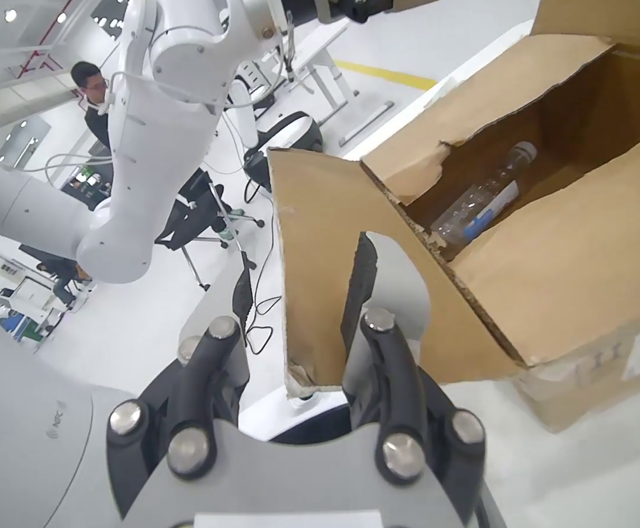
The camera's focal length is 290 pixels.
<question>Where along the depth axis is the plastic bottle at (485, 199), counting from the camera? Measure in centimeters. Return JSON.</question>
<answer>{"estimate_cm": 33.9}</answer>
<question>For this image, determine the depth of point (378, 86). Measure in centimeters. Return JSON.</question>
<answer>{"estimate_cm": 235.9}</answer>
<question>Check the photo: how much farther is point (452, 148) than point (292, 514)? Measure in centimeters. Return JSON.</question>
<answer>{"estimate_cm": 21.8}</answer>
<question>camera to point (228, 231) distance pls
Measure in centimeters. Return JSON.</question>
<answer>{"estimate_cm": 235.7}</answer>
